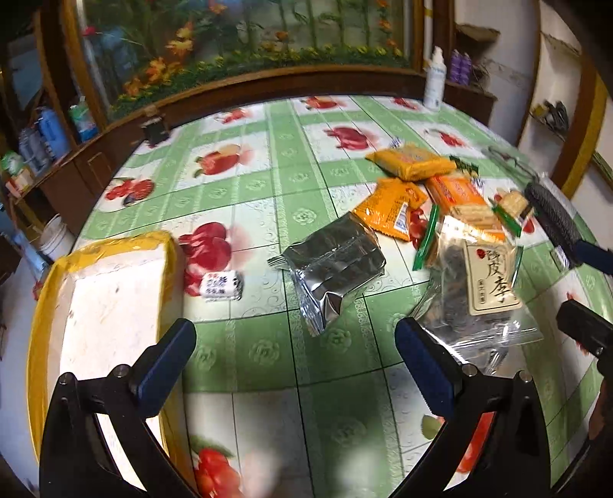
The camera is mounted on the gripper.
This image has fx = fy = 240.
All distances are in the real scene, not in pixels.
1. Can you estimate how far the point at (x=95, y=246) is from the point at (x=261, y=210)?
About 7.5 in.
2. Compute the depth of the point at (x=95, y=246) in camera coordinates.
About 7.3 in.
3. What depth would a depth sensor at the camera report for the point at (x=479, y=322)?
About 4.1 in.
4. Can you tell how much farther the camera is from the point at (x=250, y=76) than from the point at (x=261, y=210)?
About 24.5 in.
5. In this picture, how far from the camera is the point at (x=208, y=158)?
About 13.1 in.
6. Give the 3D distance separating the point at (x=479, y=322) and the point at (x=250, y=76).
About 46.8 in.
